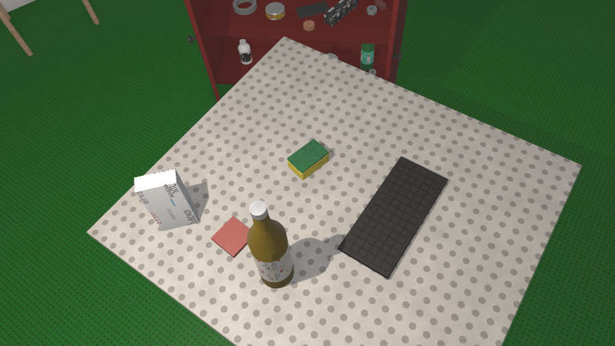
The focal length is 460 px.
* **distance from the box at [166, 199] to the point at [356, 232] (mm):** 431
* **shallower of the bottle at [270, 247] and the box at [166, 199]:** bottle
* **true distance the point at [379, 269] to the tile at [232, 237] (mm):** 347
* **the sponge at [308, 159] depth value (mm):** 1149
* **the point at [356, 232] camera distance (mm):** 1058
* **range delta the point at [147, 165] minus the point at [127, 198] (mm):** 828
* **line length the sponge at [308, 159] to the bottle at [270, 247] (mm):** 353
